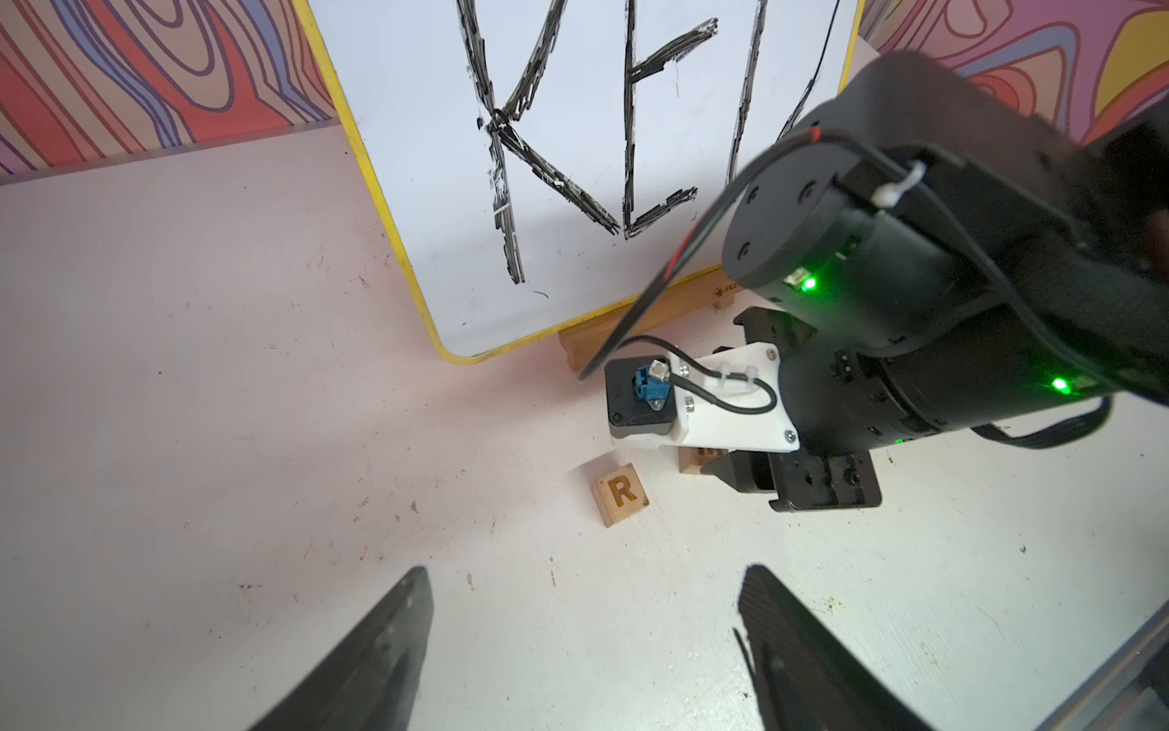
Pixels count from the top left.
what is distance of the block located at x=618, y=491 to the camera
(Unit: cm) Somewhere near 29.0 cm.
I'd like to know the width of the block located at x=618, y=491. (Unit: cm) Close to 3.3 cm.
